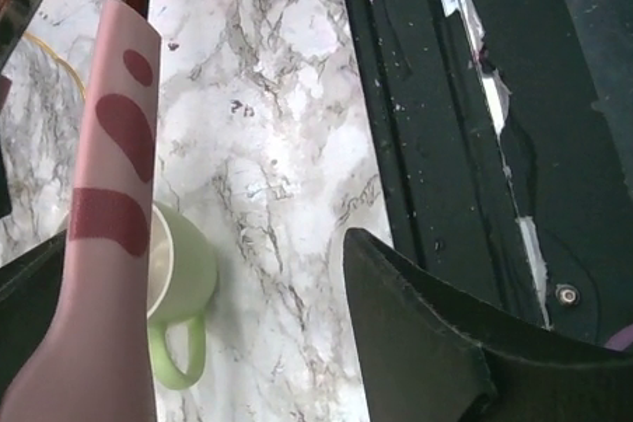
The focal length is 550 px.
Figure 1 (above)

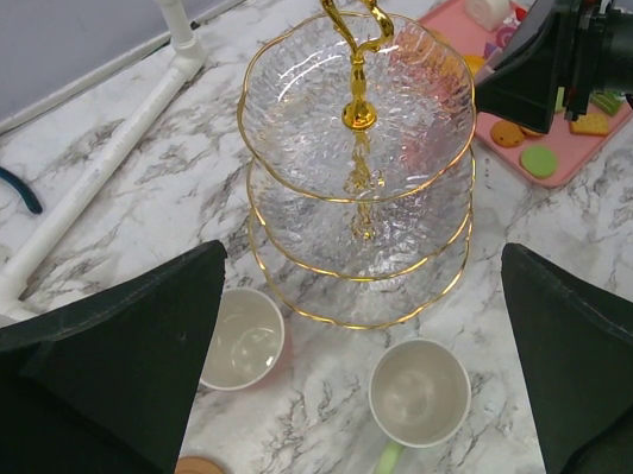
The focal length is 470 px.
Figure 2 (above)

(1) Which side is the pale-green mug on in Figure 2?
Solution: Right
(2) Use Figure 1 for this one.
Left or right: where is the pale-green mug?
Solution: Left
